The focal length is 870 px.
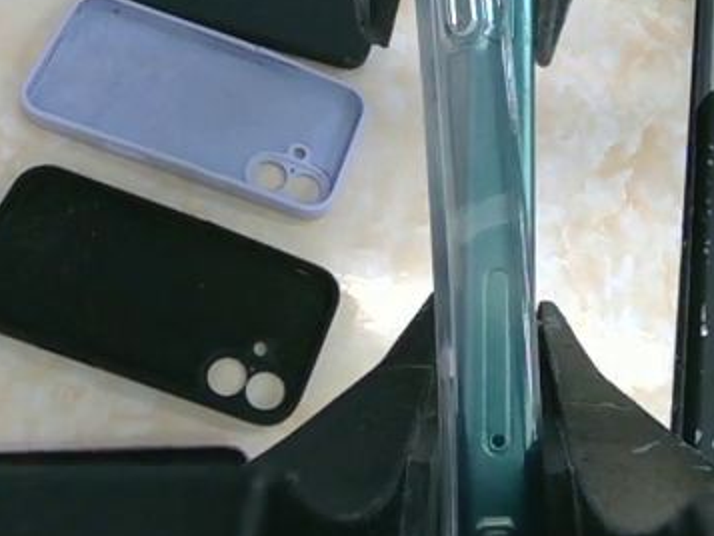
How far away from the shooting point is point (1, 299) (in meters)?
0.39

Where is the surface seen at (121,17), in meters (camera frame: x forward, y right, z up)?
(0.445, -0.116, 0.126)

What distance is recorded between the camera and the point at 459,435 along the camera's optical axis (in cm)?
9.2

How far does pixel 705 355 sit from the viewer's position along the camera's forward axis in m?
0.43

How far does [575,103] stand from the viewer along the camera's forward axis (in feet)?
1.54

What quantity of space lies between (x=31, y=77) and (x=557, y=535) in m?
0.40

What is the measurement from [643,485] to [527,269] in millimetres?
28

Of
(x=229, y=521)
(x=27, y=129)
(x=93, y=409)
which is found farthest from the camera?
(x=27, y=129)

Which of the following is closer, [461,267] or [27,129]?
[461,267]

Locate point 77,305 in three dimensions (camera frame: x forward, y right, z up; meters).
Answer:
(0.394, -0.118, -0.015)

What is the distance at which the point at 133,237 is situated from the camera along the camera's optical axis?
40.7cm

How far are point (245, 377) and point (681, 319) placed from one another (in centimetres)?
22.7

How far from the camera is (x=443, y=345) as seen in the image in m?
0.10

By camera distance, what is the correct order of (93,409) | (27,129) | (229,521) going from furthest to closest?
(27,129) > (93,409) > (229,521)

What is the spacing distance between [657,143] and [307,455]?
0.43m

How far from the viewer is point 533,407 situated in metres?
0.09

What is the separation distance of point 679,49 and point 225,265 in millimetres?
297

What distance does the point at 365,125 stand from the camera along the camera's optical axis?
44.7 centimetres

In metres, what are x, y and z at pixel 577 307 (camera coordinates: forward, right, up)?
(0.431, 0.112, -0.020)

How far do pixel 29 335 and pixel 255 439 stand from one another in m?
0.10

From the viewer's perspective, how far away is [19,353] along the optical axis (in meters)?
0.39

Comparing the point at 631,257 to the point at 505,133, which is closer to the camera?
the point at 505,133

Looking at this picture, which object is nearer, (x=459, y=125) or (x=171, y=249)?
(x=459, y=125)
